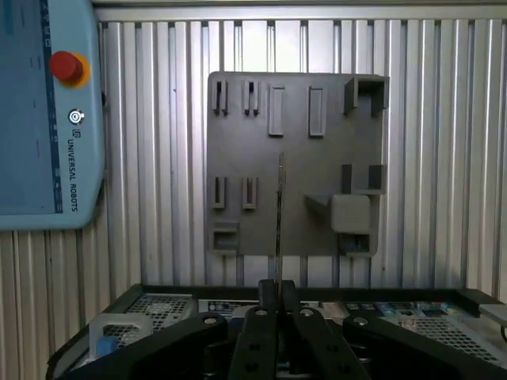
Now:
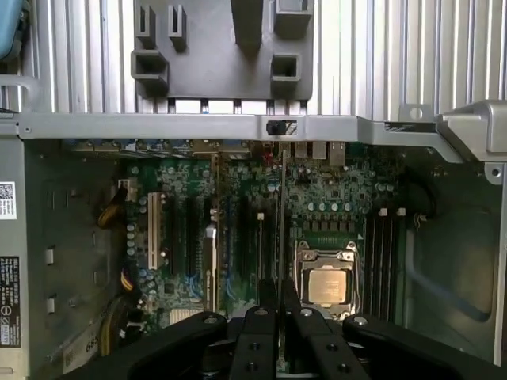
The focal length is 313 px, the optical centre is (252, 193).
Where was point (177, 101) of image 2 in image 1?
[246, 256]
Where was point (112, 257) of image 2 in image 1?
out of view
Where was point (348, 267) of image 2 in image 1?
out of view
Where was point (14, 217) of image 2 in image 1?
out of view
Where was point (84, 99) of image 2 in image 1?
[155, 256]
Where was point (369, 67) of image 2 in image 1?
[432, 223]
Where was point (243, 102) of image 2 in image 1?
[310, 257]
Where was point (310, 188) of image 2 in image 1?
hidden
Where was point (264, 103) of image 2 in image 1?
[329, 257]
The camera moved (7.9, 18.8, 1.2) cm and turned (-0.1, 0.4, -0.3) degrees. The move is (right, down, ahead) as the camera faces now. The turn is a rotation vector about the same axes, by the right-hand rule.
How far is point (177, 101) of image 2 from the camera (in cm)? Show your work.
Match in image 1: (246, 256)
Lens distortion: small
Without the rotation = (246, 256) rotated by (0.1, -0.4, 0.3) degrees = (243, 255)
Disparity in y = 255 - 101 = 154 px
Pixels from centre = 255 - 193 = 62 px
Depth = (focal length * move down - pixels from centre * move ahead) / disparity = (313 * 18.8 - 62 * 1.2) / 154 = (5884.4 - 74.4) / 154 = 5810 / 154 = 37.7 cm
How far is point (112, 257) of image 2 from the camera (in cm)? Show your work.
Match in image 1: out of view, so can't triangulate
Depth ~ 33.7 cm
